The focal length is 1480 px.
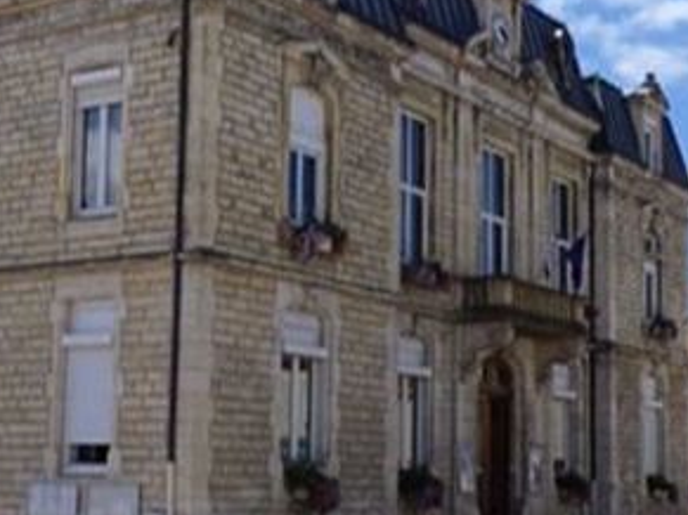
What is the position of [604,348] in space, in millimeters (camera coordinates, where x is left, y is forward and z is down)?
(-5544, 31502, 1941)

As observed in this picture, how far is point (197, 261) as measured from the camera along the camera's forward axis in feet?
63.1

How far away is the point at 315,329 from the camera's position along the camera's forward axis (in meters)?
21.6

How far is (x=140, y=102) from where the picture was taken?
20279 mm

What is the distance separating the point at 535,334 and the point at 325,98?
21.6 ft

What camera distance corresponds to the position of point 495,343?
2493 cm

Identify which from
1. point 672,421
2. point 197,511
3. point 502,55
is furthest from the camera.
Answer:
point 672,421

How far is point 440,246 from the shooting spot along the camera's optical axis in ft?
82.2

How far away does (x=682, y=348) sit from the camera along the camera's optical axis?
1405 inches

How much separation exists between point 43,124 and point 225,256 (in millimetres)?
3886

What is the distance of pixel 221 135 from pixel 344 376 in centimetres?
436

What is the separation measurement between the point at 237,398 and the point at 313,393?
7.06 ft

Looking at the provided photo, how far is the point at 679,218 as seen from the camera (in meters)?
36.9

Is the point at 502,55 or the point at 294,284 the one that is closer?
the point at 294,284

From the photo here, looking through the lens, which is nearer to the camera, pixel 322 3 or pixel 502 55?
pixel 322 3

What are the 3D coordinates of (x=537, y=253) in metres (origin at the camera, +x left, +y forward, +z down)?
(-3.75, 28.60, -0.07)

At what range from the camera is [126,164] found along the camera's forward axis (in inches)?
798

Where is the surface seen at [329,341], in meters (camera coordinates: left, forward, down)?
(0.21, 21.80, 1.24)

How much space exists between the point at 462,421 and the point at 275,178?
6353mm

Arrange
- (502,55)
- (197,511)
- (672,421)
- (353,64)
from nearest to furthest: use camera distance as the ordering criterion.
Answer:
1. (197,511)
2. (353,64)
3. (502,55)
4. (672,421)

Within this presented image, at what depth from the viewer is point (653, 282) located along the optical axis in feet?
116

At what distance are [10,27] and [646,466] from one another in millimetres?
18483

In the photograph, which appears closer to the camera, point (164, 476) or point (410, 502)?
point (164, 476)
